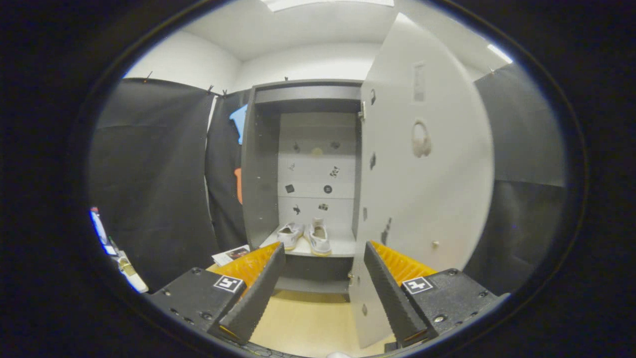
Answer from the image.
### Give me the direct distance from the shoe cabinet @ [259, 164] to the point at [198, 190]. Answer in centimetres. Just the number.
76.5

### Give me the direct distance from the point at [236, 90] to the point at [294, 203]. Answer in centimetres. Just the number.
134.9

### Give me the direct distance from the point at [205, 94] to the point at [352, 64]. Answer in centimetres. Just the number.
121.9

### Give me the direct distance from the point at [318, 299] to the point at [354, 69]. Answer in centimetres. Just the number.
169.8

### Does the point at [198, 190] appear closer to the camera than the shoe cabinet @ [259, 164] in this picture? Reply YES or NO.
NO.

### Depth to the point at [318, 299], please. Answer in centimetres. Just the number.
53.8

